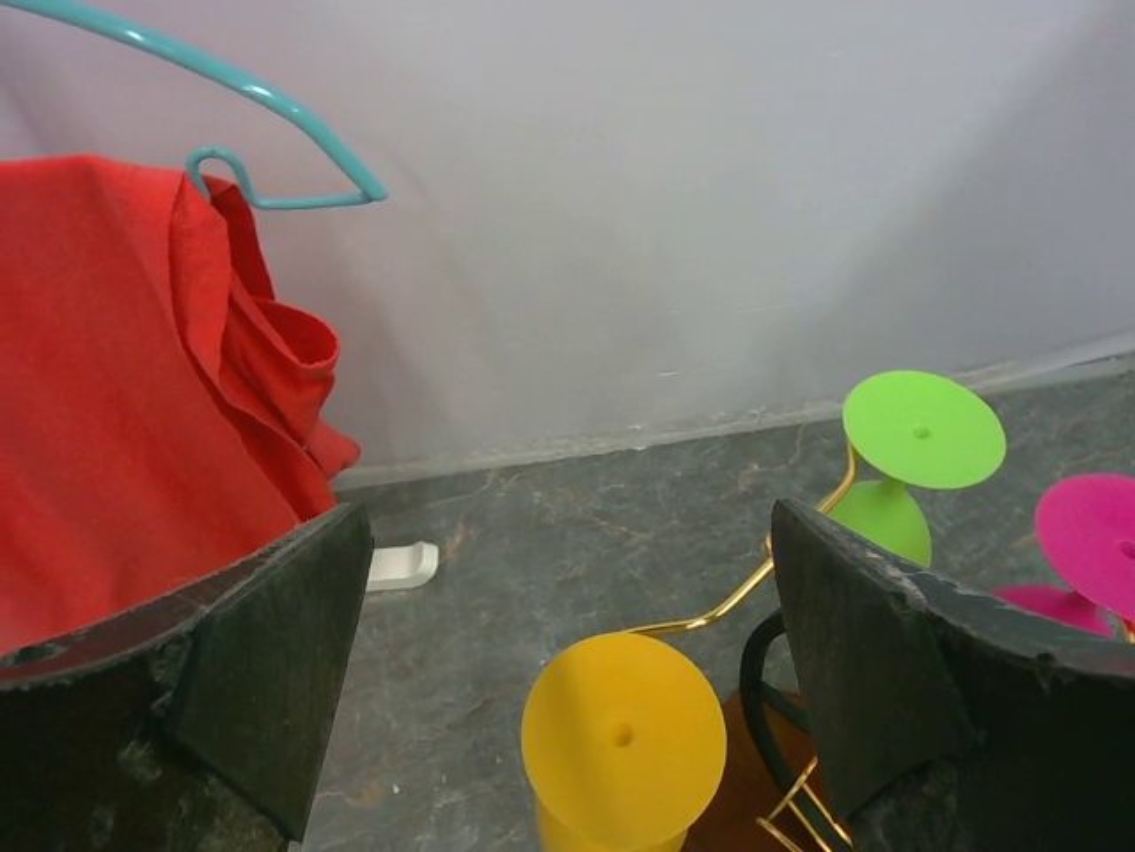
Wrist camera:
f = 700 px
1. What distance separates the green disc seen at (919,426) from the red cloth seen at (167,444) in inches? Reply in plain English.
The distance of the green disc seen at (919,426) from the red cloth seen at (167,444) is about 15.8 inches.
2. How wide is the green disc seen at (919,426), for grasping purposes in inches? Reply in plain English.
The breadth of the green disc seen at (919,426) is about 3.0 inches.
3. distance camera the red cloth
Use inches. Reply in plain English.
The camera is separated from the red cloth by 15.0 inches.
